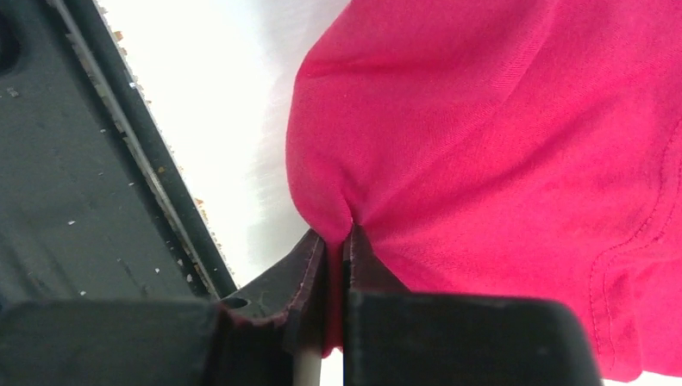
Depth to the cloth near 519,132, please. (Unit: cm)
14.1 cm.

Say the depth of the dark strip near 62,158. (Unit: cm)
12.9 cm.

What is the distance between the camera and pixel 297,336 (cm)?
6.5 cm.

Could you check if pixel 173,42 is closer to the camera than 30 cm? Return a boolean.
True

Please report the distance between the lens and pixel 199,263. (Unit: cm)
14.9 cm.

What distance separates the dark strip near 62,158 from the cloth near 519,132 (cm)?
16.7 cm.

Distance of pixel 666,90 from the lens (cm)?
14.9 cm.

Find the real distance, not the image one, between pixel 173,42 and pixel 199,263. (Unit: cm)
8.3 cm.

